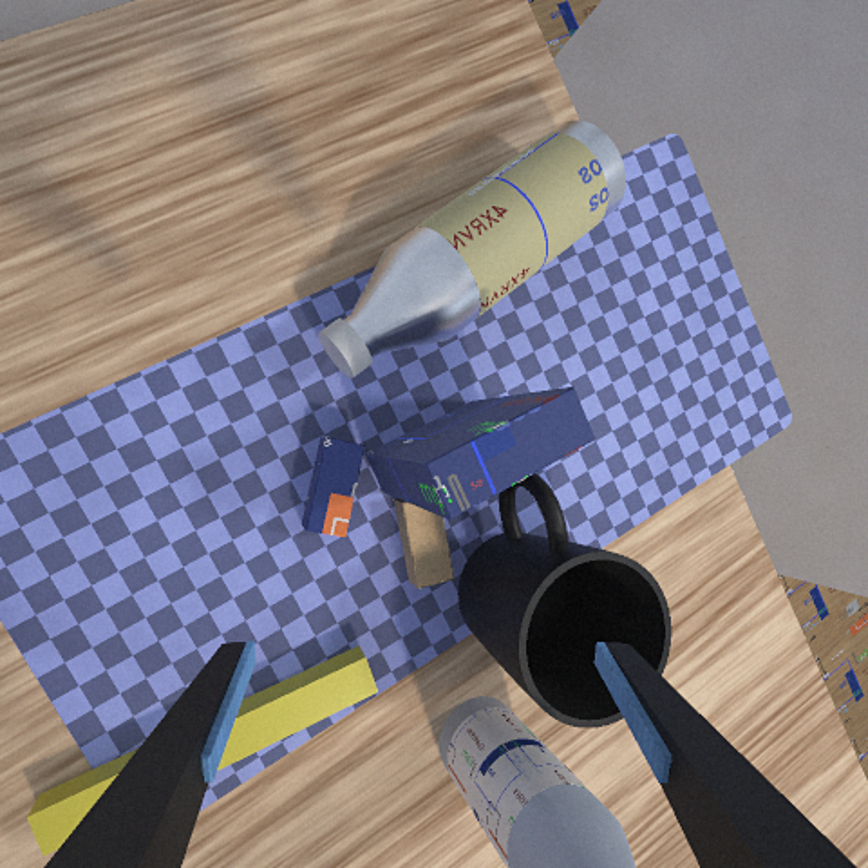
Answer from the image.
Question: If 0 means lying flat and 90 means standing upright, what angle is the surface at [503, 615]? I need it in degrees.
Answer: 87°.

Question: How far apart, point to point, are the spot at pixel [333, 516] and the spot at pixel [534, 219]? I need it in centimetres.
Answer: 19.2 centimetres.

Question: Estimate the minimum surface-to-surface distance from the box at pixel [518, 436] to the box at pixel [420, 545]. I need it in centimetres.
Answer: 0.7 centimetres.

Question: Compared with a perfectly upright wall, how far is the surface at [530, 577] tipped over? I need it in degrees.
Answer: 2°.

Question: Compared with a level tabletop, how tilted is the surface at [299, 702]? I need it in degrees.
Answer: 1°.

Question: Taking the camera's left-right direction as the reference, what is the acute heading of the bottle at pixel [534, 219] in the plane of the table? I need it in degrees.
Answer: 38°.

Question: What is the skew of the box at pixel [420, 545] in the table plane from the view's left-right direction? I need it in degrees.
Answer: 79°.

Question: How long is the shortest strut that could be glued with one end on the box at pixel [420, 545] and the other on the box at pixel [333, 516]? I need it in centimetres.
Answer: 2.9 centimetres.

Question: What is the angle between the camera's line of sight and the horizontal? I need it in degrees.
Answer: 70°.

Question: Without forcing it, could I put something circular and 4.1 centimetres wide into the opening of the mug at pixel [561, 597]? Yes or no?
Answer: Yes.

